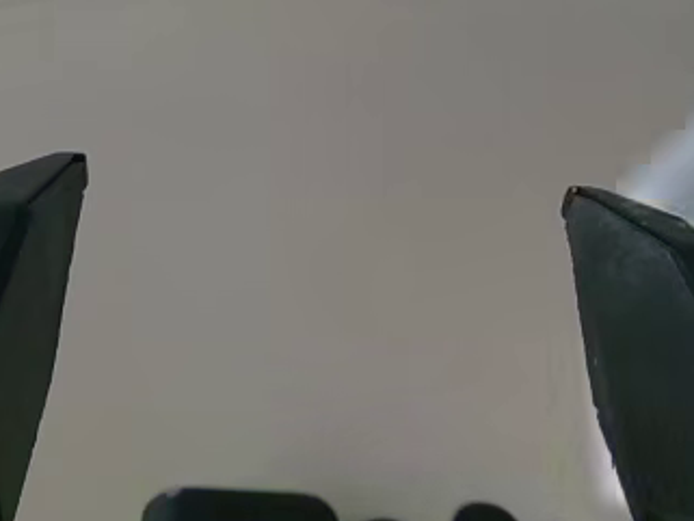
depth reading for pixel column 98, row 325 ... 27 cm
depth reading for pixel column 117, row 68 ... 38 cm
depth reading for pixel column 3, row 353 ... 9 cm
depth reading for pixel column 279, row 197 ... 32 cm
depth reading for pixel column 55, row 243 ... 11 cm
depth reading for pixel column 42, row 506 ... 22 cm
